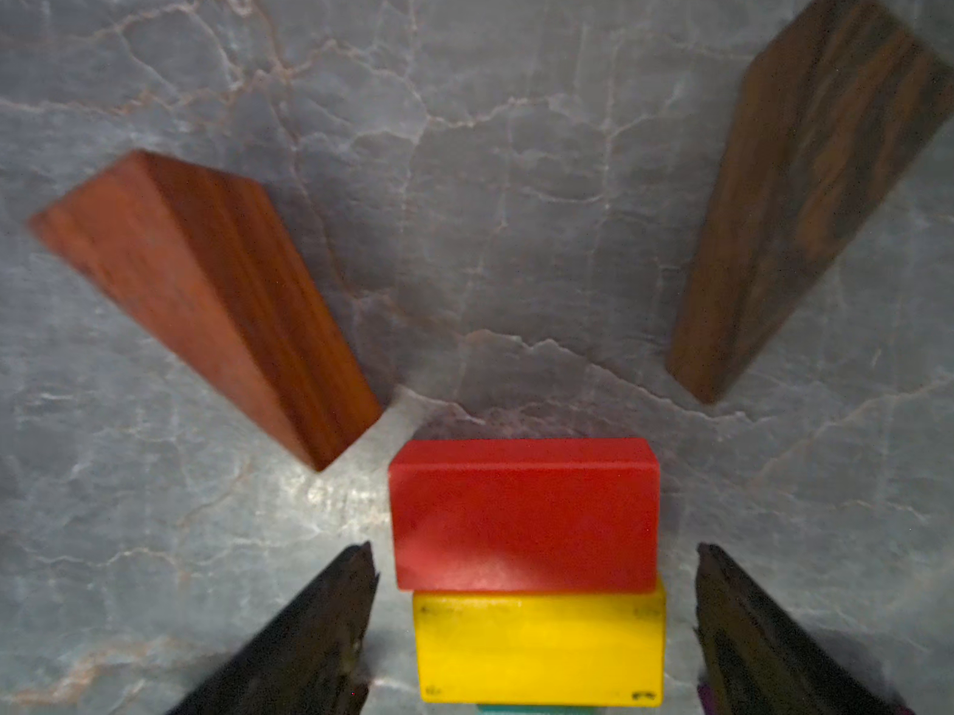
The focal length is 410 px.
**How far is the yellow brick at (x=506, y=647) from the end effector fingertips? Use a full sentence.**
The yellow brick at (x=506, y=647) sits 16 millimeters from the gripper's fingertips.

